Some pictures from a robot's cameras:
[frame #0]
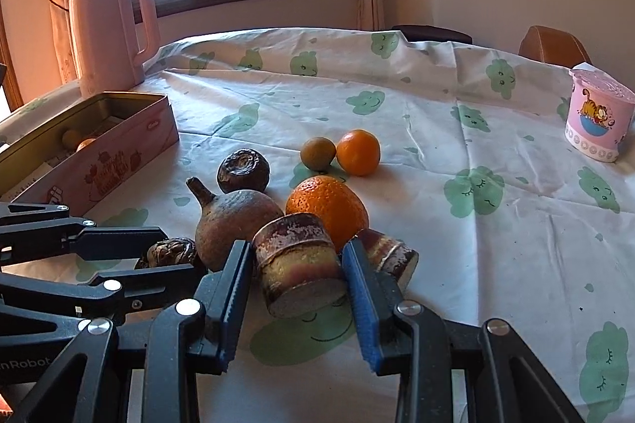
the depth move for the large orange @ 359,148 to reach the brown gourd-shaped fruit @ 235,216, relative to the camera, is closer
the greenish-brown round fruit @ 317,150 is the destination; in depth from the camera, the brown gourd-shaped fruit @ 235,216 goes farther
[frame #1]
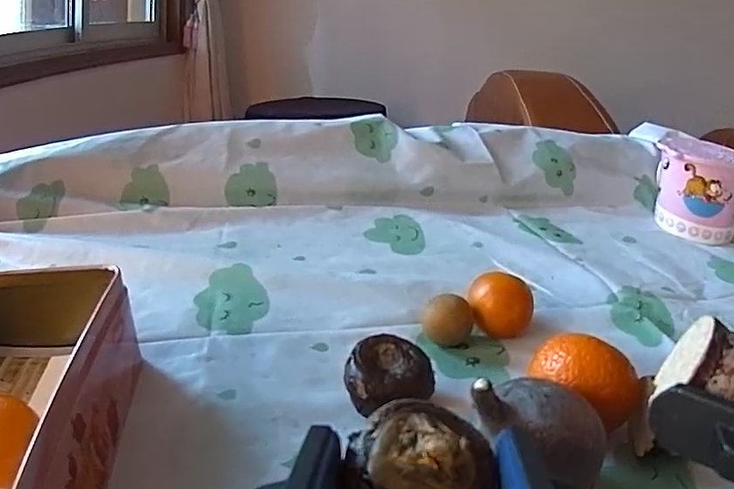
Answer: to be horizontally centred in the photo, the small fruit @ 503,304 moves left.
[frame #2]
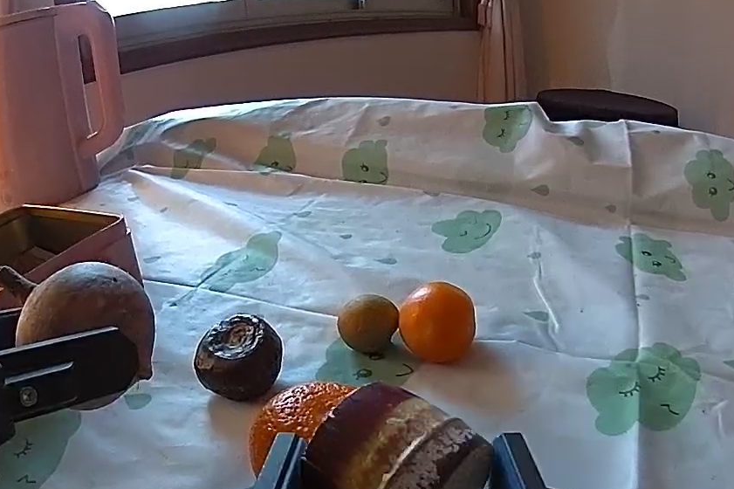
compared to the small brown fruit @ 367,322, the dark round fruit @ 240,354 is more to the left in this shot.
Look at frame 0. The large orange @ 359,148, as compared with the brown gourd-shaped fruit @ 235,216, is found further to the right in the image.
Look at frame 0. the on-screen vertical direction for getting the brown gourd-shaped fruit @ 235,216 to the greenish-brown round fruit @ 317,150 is up
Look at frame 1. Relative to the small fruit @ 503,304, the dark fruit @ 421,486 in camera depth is closer.
